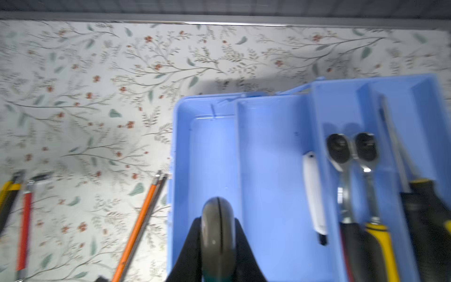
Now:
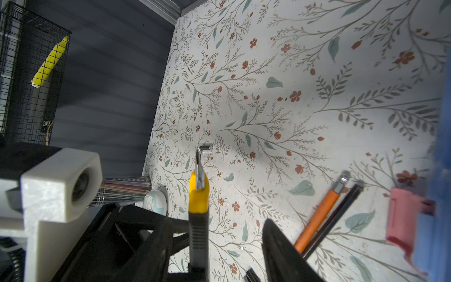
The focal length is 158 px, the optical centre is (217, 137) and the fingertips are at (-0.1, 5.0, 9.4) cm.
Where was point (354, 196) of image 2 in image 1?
[163, 184]
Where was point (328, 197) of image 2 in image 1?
[150, 189]
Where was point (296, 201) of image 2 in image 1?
[133, 199]
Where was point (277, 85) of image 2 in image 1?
[117, 115]
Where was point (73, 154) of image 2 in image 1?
out of view
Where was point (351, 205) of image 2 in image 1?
[163, 190]
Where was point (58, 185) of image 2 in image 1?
out of view
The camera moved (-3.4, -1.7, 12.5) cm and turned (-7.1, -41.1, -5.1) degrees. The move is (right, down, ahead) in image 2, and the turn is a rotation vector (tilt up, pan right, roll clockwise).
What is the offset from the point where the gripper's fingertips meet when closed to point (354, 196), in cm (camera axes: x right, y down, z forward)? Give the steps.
Same point in image 1: (163, 184)
Lens distortion: small
With the camera's turn undone = (163, 184) rotated by (7.1, 41.1, 5.1) degrees = (278, 163)
Disparity in x = 278 − 354 = -76 px
Pixels from centre = 278 − 217 = 61 px
Depth = (focal length × move right − pixels from centre × move ahead) ÷ disparity = (158 × (-3.4) − 61 × 12.5) ÷ (-76) = (-537.2 − 762.5) ÷ (-76) = -1299.7 ÷ (-76) = 17.1 cm
Right of the camera ≈ 14.9 cm
Down from the camera ≈ 6.0 cm
From the fingertips = (right, down, depth) − fingertips = (14.9, 6.0, 17.1) − (-0.1, 5.0, 9.4) = (15.0, 1.0, 7.7) cm
Between the fingers? no
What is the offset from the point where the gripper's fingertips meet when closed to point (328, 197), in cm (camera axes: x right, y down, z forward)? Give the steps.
Same point in image 1: (150, 189)
Lens distortion: small
With the camera's turn undone = (150, 189) rotated by (7.1, 41.1, 5.1) degrees = (266, 165)
Disparity in x = 266 − 328 = -62 px
Pixels from centre = 266 − 217 = 49 px
Depth = (focal length × move right − pixels from centre × move ahead) ÷ disparity = (158 × (-3.4) − 49 × 12.5) ÷ (-62) = (-537.2 − 612.5) ÷ (-62) = -1149.7 ÷ (-62) = 18.5 cm
Right of the camera ≈ 13.1 cm
Down from the camera ≈ 6.6 cm
From the fingertips = (right, down, depth) − fingertips = (13.1, 6.6, 18.5) − (-0.1, 5.0, 9.4) = (13.2, 1.6, 9.1) cm
Between the fingers? no
